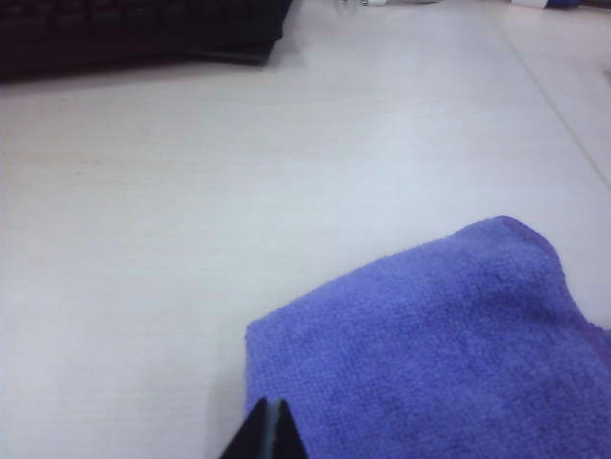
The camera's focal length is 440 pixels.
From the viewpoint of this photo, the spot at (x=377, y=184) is 27.4cm away.
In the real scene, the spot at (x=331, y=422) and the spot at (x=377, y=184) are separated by 16.4cm, point to point.
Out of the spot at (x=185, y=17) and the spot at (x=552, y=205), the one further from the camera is the spot at (x=185, y=17).
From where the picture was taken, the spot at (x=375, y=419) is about 14.4cm away.
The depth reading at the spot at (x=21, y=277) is 21.4cm.
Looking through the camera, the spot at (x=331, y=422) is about 14.2cm away.
